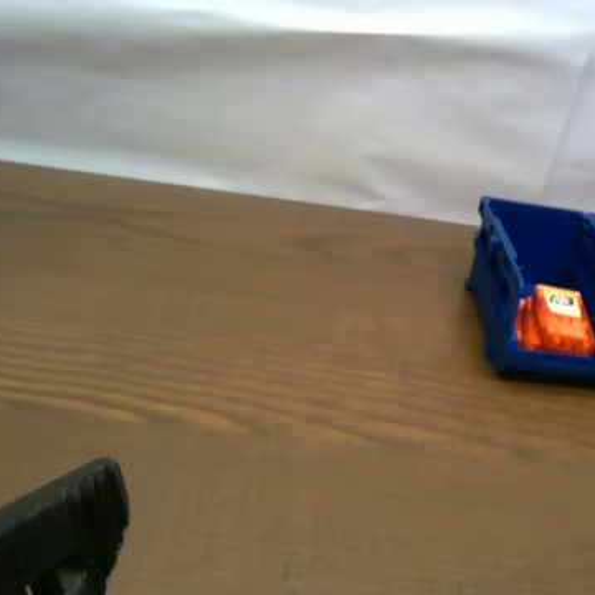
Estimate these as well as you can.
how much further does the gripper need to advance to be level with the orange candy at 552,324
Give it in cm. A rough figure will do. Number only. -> 27
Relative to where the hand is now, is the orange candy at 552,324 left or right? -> right
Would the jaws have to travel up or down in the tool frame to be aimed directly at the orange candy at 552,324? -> down
